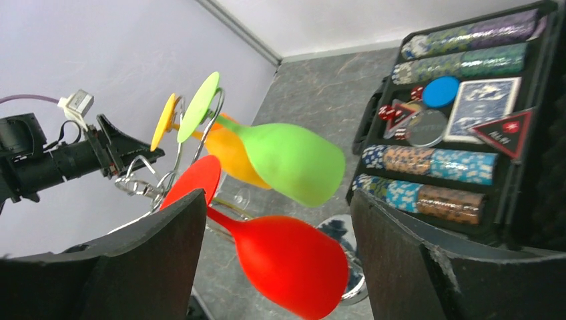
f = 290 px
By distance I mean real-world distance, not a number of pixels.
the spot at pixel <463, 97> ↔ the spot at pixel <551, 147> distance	11.8 cm
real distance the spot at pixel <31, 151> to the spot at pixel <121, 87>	36.8 cm
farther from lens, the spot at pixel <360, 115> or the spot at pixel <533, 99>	the spot at pixel <360, 115>
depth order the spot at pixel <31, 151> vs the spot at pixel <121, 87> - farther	the spot at pixel <121, 87>
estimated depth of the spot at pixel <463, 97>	38.9 cm
